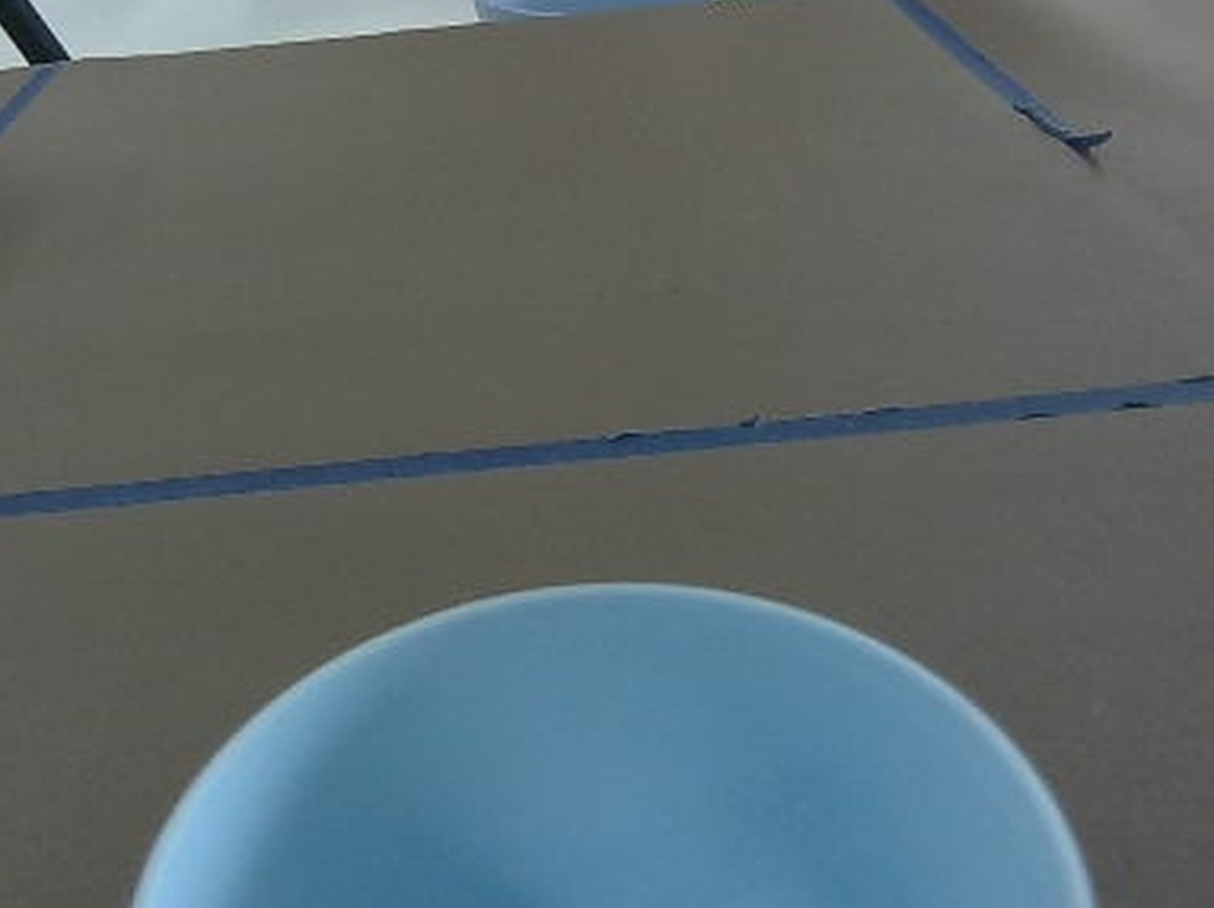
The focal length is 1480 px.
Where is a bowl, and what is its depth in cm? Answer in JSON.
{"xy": [571, 801], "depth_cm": 16.1}
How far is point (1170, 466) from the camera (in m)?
0.315
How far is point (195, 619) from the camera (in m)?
0.297
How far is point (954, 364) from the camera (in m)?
0.363
